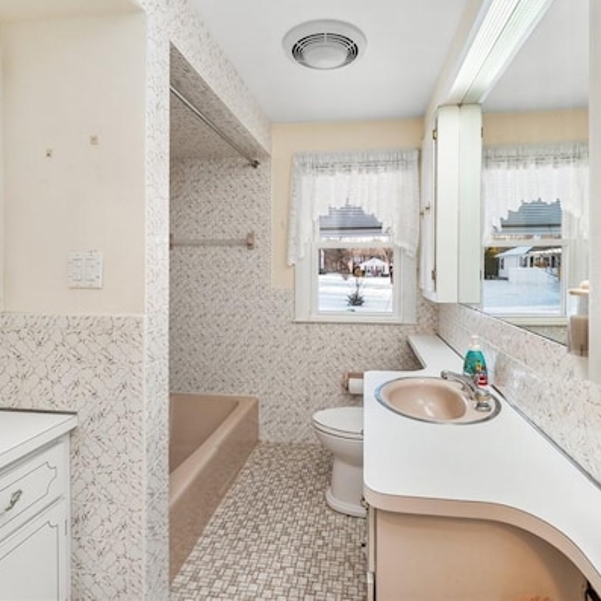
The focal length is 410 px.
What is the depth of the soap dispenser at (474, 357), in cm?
169.6
